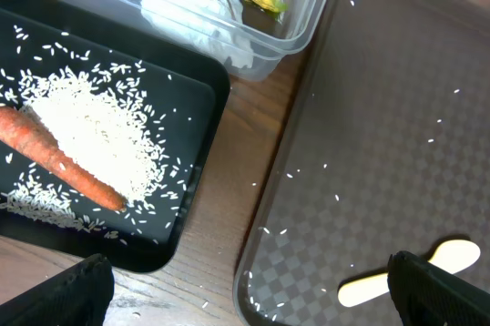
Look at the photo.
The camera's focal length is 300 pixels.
Alignment to the black tray at pixel x=194, y=92, two components please: lateral and vertical. Use meters.
Answer: Left 0.052 m, up 0.009 m.
How far must you still advance to be level with the black tray at pixel x=194, y=92, in meters?
Answer: About 0.217 m.
left shift needed to align gripper with the pale yellow spoon at pixel x=457, y=254? True or false?
Answer: False.
fingertips to the pale yellow spoon at pixel x=457, y=254, forward component along the tool axis only, in meters?
Answer: About 0.168 m.
